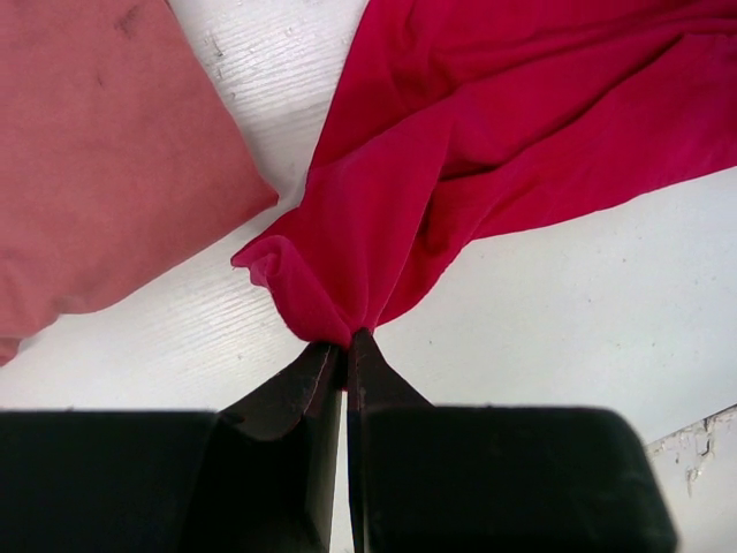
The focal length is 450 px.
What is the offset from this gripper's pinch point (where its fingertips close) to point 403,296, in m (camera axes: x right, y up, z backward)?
(0.032, 0.008, -0.147)

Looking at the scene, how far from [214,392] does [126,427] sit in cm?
29.1

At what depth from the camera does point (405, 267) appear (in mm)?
290

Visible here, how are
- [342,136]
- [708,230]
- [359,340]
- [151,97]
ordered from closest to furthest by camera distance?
[359,340] → [151,97] → [342,136] → [708,230]

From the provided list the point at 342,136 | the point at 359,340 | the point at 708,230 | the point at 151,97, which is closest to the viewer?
the point at 359,340

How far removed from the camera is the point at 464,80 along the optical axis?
267 mm

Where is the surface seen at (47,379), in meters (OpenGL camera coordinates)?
(-0.198, -0.060, -0.278)

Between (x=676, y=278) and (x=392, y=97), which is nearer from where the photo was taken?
(x=392, y=97)

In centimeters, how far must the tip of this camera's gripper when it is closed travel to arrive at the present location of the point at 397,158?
12.9

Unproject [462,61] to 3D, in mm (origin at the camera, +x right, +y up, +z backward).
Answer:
(58, 130, -262)

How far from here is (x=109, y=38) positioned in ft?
0.619

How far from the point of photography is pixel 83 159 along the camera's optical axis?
204 mm

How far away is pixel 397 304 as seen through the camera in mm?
299

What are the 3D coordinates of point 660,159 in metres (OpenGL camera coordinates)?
(0.198, 0.083, -0.297)

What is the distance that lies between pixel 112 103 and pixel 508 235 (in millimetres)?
247

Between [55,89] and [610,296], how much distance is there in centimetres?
37.4

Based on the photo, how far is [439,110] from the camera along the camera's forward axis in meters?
0.264

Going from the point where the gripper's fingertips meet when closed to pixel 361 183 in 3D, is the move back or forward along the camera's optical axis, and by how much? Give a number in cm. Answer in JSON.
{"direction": "forward", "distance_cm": 7.8}

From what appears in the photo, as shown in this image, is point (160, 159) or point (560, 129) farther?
point (560, 129)

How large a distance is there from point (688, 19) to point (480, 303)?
215 millimetres

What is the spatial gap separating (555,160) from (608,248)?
0.094 meters

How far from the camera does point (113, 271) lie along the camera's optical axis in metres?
0.224

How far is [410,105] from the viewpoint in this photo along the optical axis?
270mm

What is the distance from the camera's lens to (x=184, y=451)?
0.033 m

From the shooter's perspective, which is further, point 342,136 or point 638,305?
point 638,305

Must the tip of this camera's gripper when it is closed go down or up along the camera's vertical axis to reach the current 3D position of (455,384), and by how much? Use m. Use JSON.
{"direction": "down", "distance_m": 0.060}

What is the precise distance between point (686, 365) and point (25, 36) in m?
0.500
